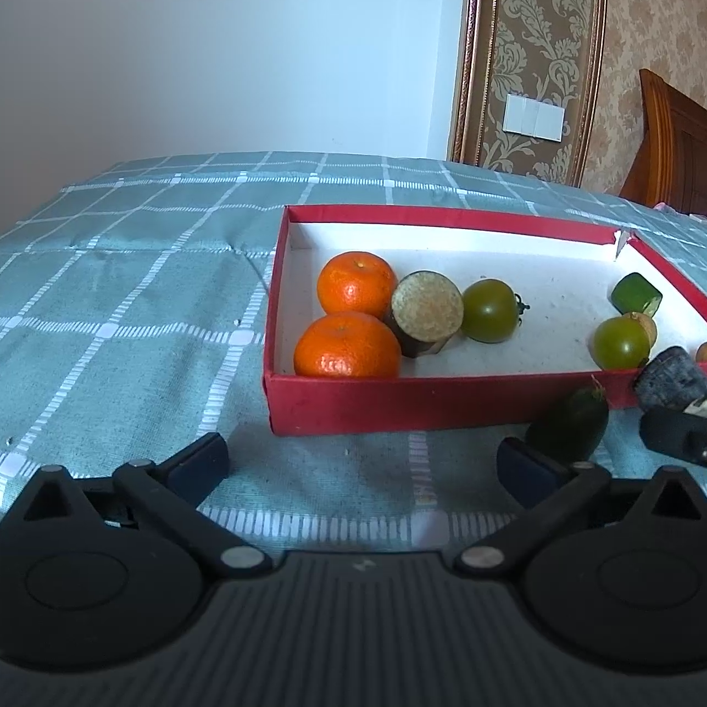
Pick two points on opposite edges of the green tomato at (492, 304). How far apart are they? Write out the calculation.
Actual size ≈ 3.5 cm
Endpoints: (474, 340), (504, 282)
Size in pixels = √((504 - 474)² + (340 - 282)²) = 65 px
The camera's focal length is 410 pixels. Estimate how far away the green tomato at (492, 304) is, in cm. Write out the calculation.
Distance from the camera = focal length · actual size / size in pixels = 410 · 3.5 / 65 = 22.1 cm
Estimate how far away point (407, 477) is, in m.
0.152
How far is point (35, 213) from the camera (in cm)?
39.1
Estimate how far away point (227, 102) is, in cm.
71.1
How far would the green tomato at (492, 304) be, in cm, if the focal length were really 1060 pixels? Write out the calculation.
Distance from the camera = focal length · actual size / size in pixels = 1060 · 3.5 / 65 = 57.1 cm
